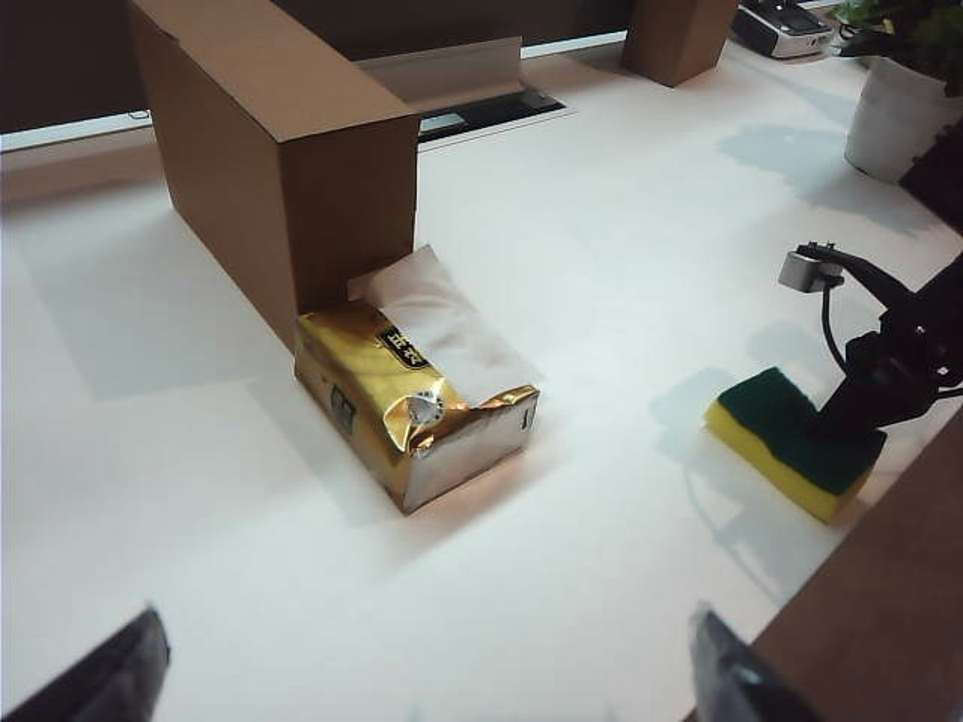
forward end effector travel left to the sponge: 319 millimetres.
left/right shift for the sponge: Right by 209 millimetres.
